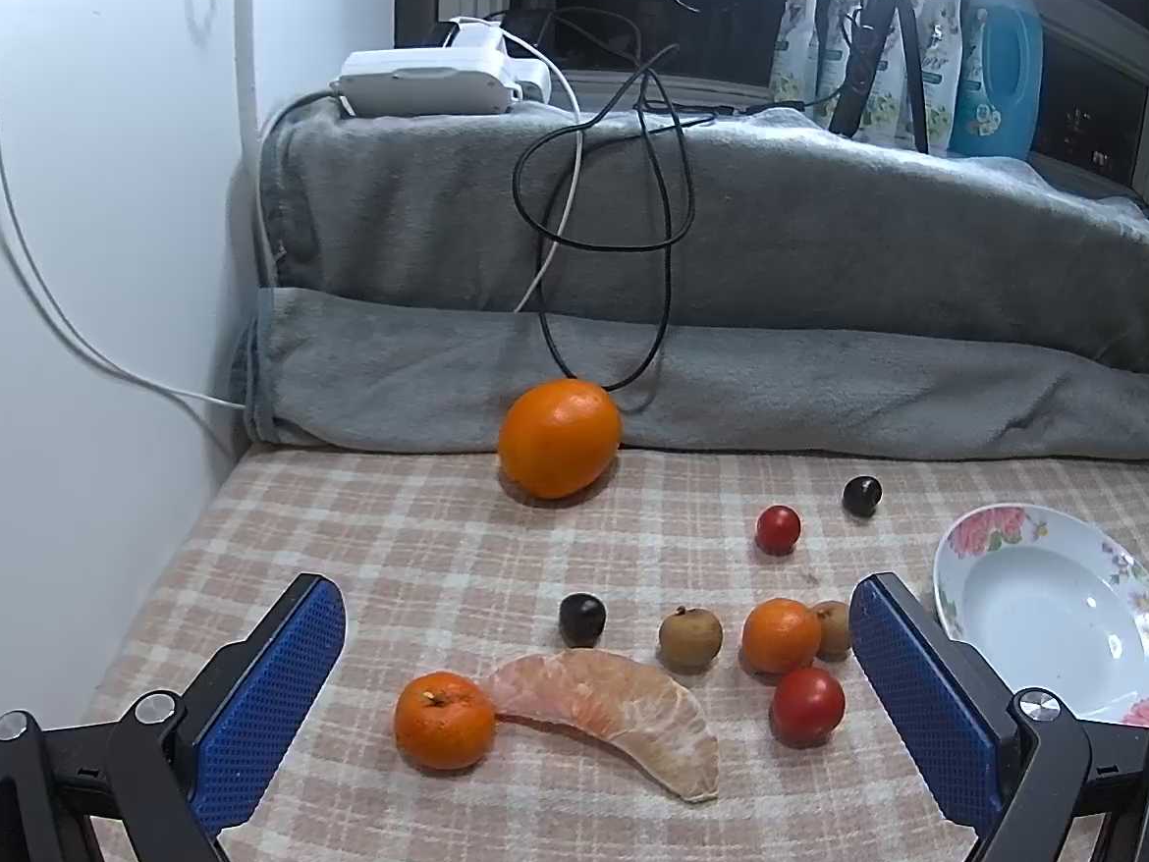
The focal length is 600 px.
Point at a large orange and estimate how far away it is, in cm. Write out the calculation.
Position in the image: (562, 426)
Edge pixels: (514, 481), (604, 392)
Span in the image = sqrt((604 - 514)^2 + (481 - 392)^2) = 127 px
Real span ≈ 7.3 cm
Distance from the camera = focal length * real span / span in the image = 600 * 7.3 / 127 = 34.5 cm
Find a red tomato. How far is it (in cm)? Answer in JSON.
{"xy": [807, 701], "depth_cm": 21.5}
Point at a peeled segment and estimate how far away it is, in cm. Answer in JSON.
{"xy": [617, 701], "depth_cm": 22.1}
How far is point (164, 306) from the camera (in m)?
0.29
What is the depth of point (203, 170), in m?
0.31
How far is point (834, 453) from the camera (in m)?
0.40
